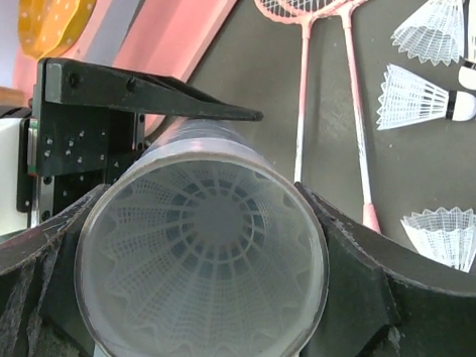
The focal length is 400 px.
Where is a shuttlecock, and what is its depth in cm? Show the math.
Location: (410, 100)
Opposite edges: (379, 97), (474, 97)
Size in pixels = 474 − 379 = 95 px
Actual size ≈ 7.9 cm
Distance = focal length × actual size / size in pixels = 400 × 7.9 / 95 = 33.3 cm
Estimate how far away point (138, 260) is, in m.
0.107
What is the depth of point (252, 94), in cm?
53.1
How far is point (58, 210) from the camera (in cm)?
21.4
